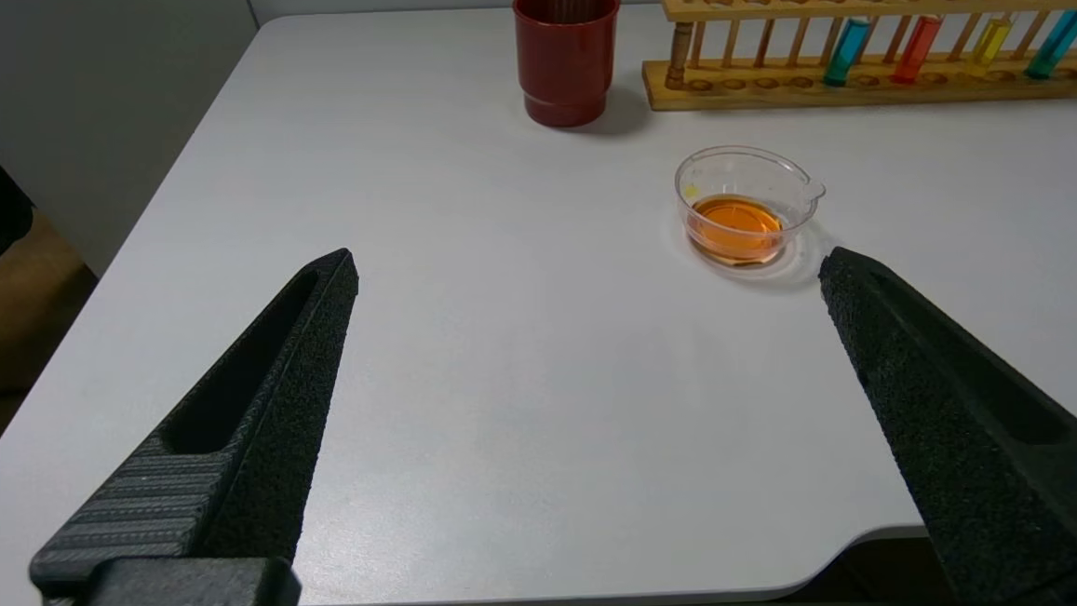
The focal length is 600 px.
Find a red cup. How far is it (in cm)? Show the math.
Position in the image: (566, 48)
Edges: (518, 54), (613, 54)
Apparent size = 613 - 518 = 95 px
True size ≈ 7.4 cm
Distance from the camera = focal length * true size / apparent size = 600 * 7.4 / 95 = 46.7 cm
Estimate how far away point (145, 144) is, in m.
0.798
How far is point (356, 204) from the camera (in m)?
0.436
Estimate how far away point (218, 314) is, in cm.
36.8
